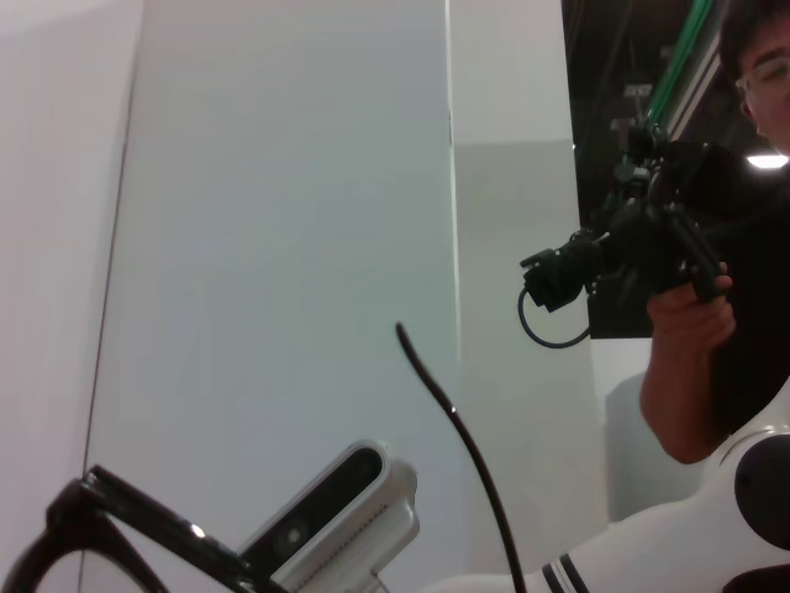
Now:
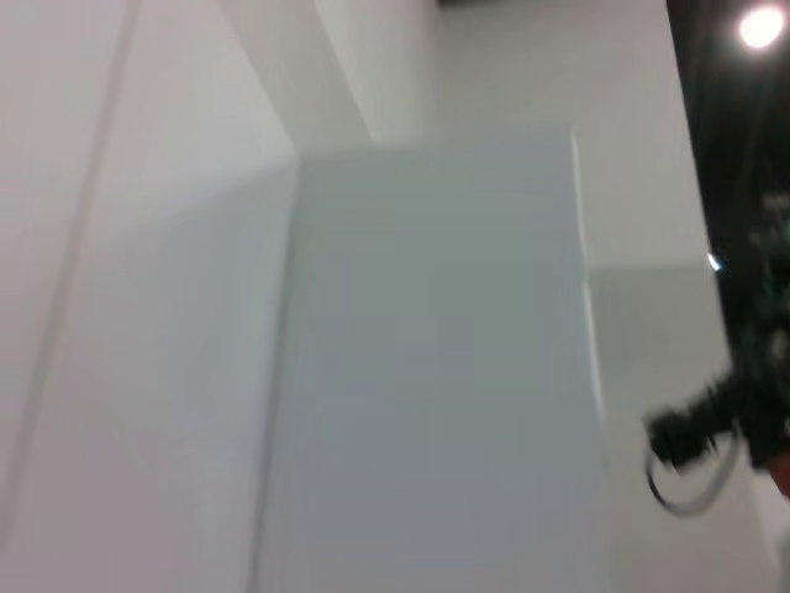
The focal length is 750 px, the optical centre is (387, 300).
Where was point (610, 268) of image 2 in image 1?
[479, 145]
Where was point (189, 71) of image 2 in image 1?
out of view
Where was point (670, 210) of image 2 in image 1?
[540, 89]
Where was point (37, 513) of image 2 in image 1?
out of view
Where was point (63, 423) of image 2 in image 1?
out of view
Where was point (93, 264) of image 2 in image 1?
out of view
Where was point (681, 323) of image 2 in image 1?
[542, 202]
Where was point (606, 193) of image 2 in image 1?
[480, 67]
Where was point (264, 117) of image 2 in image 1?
out of view
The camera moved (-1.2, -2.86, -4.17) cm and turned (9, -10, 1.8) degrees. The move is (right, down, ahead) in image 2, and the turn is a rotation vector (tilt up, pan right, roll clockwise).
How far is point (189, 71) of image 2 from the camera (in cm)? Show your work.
In image 1: out of view, so can't triangulate
Depth by eye ≈ 79.2 cm
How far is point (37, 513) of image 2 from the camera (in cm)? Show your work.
In image 1: out of view, so can't triangulate
Depth by eye ≈ 51.8 cm
